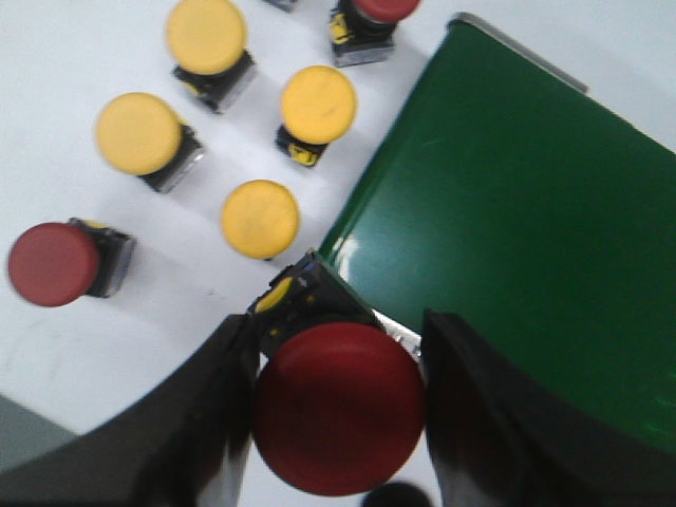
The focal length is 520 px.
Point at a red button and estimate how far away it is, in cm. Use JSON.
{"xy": [53, 266], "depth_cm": 23.6}
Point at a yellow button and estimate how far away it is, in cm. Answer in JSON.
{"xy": [318, 97], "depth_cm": 25.3}
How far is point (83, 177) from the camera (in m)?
0.310
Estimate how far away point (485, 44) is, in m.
0.268
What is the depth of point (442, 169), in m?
0.265
